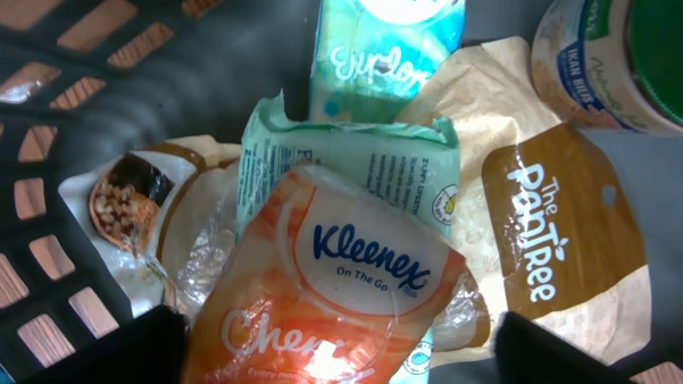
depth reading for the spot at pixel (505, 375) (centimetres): 9
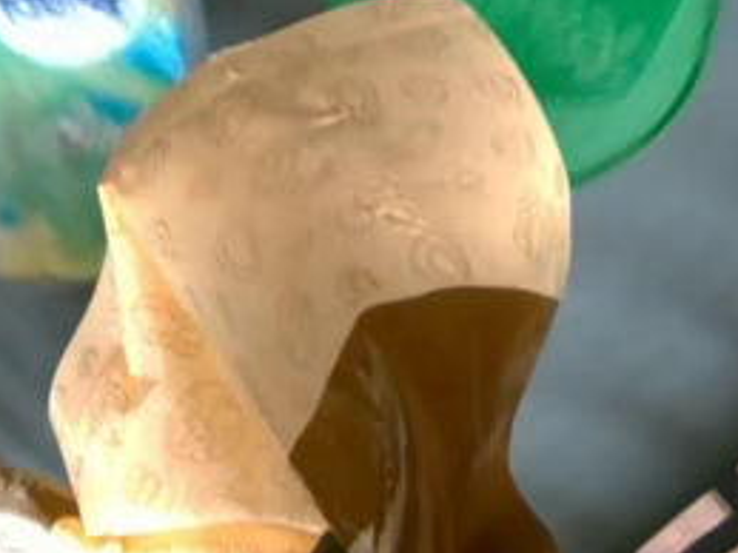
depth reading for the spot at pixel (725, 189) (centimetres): 24
